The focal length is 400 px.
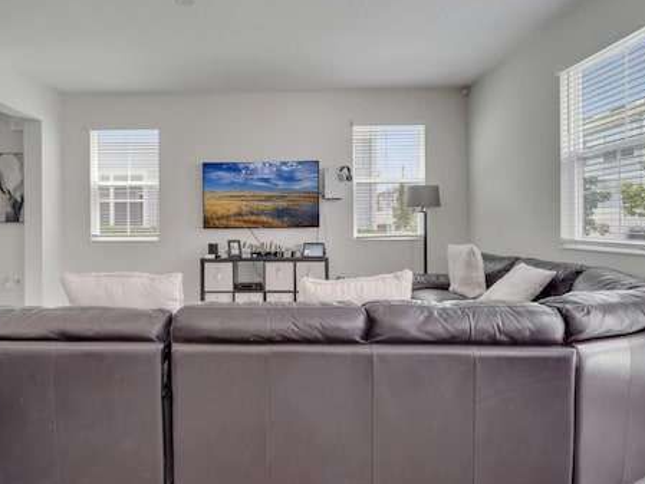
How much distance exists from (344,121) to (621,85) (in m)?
2.82

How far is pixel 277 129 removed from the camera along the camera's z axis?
5009mm

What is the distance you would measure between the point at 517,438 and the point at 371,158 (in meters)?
4.01

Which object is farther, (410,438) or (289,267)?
(289,267)

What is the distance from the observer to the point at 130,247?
4.96 metres

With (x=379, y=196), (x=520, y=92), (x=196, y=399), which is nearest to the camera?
(x=196, y=399)

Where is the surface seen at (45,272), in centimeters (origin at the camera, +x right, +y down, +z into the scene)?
(-329, 36, 441)

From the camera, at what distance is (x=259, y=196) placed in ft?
16.4

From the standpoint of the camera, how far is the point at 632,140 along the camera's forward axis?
2.82 meters

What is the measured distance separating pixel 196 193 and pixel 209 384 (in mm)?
3901

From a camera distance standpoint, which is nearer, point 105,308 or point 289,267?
point 105,308

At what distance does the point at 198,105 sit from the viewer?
491cm

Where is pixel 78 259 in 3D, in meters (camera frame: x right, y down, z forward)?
(-3.19, 0.22, 4.89)

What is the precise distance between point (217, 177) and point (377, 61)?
2.31 m

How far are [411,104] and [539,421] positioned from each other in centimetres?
430

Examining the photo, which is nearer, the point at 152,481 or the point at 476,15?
the point at 152,481

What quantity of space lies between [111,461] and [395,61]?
4.10 meters

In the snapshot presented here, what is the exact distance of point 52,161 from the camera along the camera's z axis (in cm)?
455

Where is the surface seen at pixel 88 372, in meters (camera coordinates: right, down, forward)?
(-0.87, 0.48, 1.42)

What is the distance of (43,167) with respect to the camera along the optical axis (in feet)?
14.3

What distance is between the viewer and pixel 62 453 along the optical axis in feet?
4.74

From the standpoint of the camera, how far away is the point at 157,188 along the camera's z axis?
501 cm

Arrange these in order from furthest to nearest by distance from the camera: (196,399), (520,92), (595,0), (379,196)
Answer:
(379,196), (520,92), (595,0), (196,399)
